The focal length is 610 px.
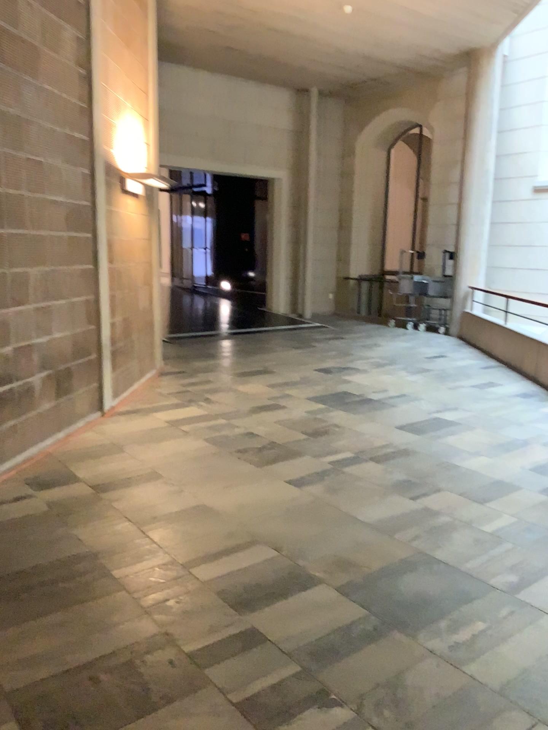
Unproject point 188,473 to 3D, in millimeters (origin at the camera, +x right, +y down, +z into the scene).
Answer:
(-582, 742, 4090)

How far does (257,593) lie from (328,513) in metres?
0.93

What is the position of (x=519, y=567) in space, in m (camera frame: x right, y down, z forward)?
(1.17, 0.98, 2.93)

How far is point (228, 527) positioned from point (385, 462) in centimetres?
148

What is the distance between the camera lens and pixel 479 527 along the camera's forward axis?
334 cm

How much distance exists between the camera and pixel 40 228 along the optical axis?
14.0ft

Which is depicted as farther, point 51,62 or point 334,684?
point 51,62

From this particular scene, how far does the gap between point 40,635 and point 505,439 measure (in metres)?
3.75

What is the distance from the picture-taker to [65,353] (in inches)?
187

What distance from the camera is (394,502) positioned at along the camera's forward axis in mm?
3676

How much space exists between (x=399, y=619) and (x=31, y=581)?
1.63 meters

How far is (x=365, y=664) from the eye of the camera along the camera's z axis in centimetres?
223

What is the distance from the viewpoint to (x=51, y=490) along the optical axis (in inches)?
147

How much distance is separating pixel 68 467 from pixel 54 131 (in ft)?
7.89

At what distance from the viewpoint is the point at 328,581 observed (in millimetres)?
2787

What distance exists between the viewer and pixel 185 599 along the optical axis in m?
2.62

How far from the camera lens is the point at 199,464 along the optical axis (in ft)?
14.0

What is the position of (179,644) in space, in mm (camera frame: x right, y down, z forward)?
(-364, 1077, 2332)

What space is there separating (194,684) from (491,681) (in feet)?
3.44
